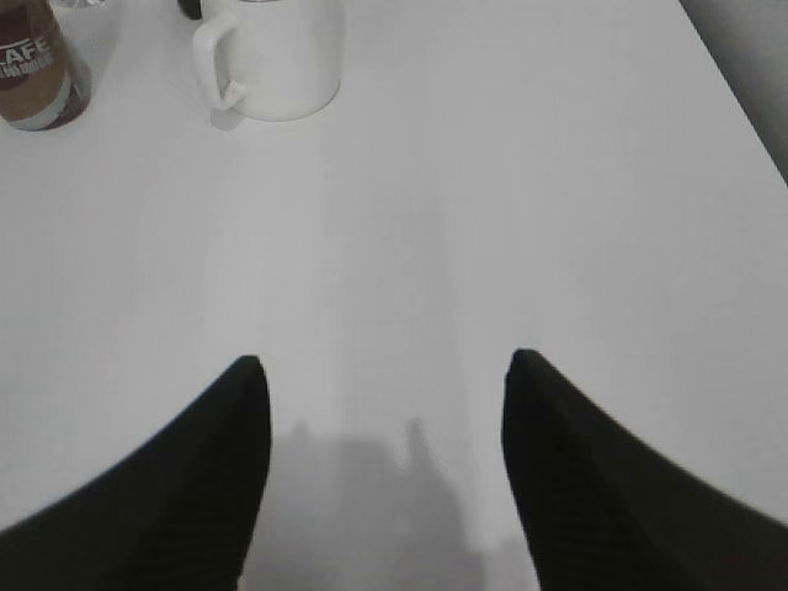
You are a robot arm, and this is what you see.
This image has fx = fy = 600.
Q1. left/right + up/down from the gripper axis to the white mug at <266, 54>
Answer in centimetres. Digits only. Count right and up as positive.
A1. -7.0, 4.1

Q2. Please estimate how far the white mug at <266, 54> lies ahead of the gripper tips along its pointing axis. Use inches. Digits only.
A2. 11.6

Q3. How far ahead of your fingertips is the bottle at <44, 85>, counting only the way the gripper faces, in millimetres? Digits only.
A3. 292

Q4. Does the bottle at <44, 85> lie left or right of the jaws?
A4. left

